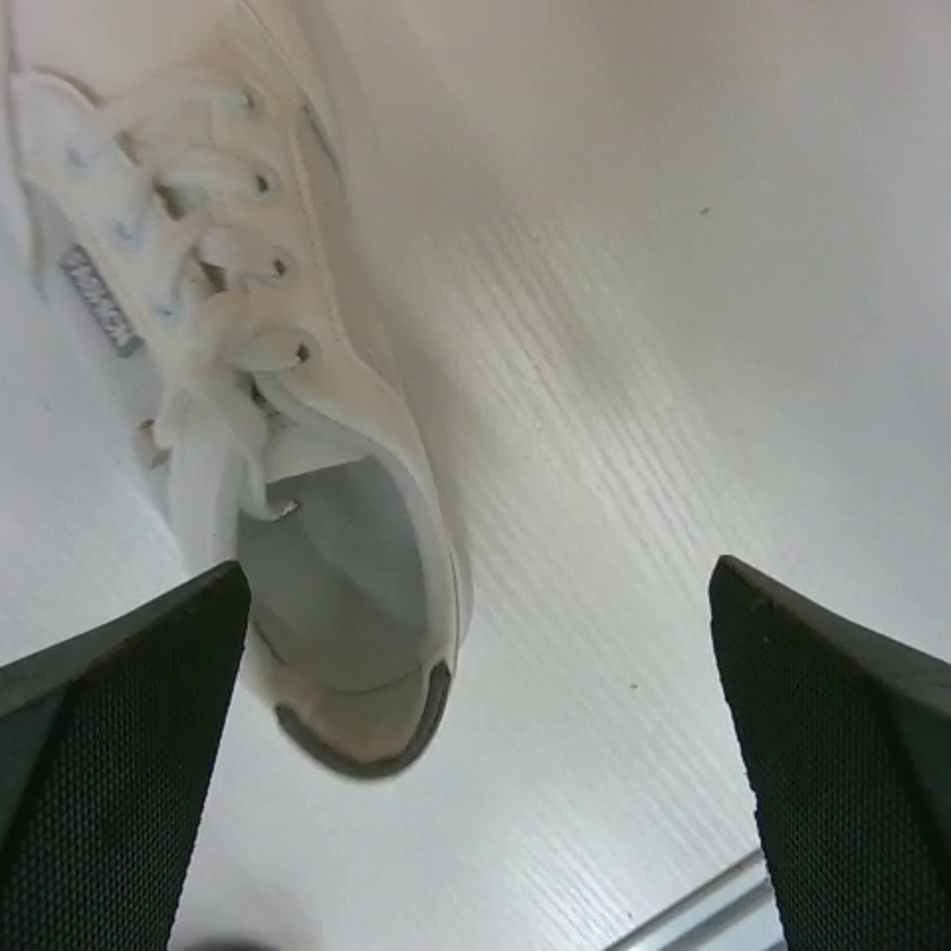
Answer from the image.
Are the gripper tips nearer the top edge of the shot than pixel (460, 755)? yes
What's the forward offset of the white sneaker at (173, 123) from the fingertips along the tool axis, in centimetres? 8.2 centimetres
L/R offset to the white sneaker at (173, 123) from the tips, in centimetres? left 6.4 centimetres
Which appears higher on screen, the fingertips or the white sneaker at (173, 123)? the white sneaker at (173, 123)
